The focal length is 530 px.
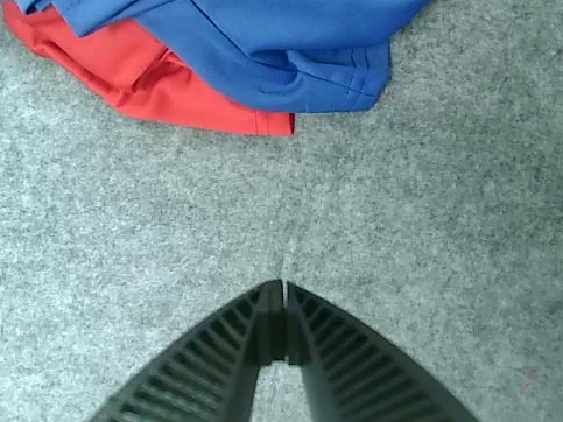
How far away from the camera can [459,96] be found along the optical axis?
249 millimetres

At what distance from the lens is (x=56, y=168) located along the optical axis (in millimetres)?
276

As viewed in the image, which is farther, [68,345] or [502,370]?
[68,345]

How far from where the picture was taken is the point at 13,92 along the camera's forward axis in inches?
11.05

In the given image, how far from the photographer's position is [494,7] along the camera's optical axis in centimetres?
24.8

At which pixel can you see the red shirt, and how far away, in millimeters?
[154, 84], 257 millimeters

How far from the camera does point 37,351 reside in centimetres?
27.5

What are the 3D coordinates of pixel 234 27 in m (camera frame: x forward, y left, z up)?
(0.211, 0.018, 0.073)

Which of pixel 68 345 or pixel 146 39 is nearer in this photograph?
pixel 146 39

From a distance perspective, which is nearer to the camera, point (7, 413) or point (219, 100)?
point (219, 100)

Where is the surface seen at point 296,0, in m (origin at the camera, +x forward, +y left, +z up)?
(0.209, -0.006, 0.084)

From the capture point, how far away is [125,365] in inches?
10.58

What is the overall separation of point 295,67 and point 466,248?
11.7 centimetres

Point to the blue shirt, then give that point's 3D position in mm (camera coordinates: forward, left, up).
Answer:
(294,21), at (212, -5, 76)

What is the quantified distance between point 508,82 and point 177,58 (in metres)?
0.157

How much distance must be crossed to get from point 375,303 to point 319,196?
58mm

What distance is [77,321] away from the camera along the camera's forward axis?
27.2 cm

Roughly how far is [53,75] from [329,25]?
15.1 centimetres

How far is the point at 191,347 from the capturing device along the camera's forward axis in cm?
10.7
